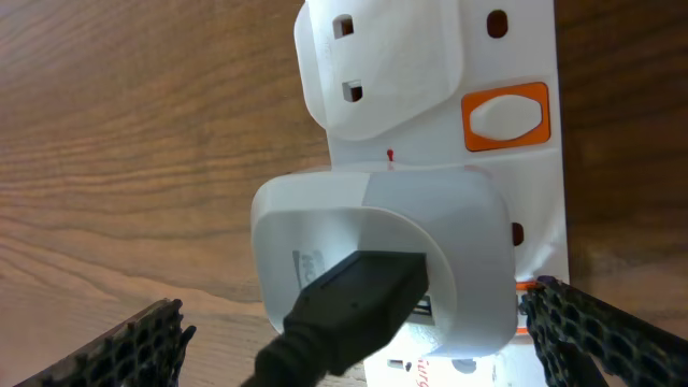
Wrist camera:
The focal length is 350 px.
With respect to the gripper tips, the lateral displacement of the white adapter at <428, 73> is 2 centimetres to the right.
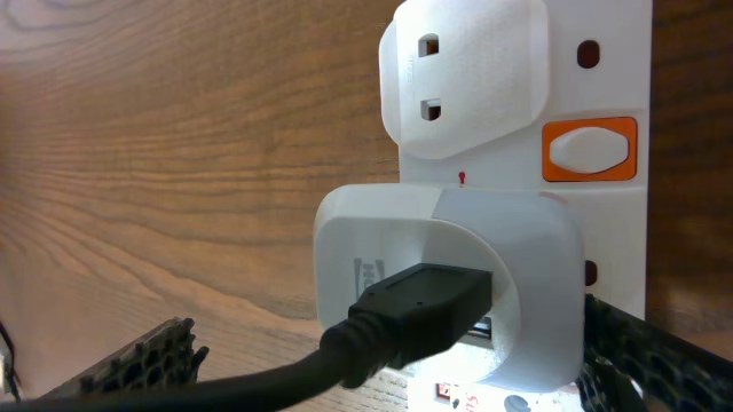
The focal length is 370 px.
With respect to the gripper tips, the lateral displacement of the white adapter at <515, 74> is 4 centimetres to the right.
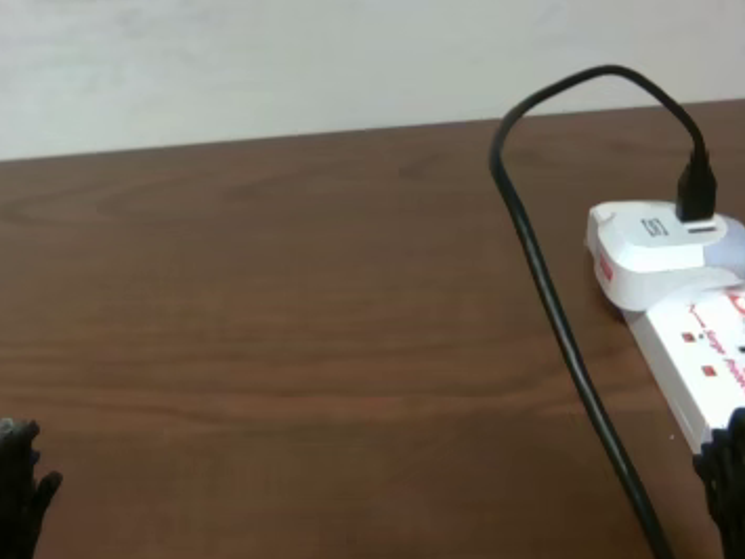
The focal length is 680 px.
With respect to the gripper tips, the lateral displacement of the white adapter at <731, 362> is 16 centimetres to the right.
